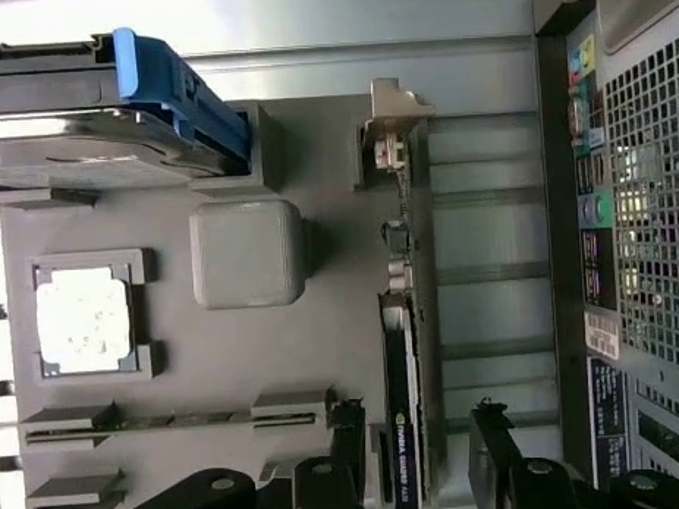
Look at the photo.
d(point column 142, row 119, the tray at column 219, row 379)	17.5cm.
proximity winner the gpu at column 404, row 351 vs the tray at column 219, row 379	The gpu.
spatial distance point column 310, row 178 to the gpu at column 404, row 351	11.4cm.
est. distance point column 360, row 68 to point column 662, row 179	16.1cm.
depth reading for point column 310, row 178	29.6cm.
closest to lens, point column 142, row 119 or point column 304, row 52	Point column 142, row 119.
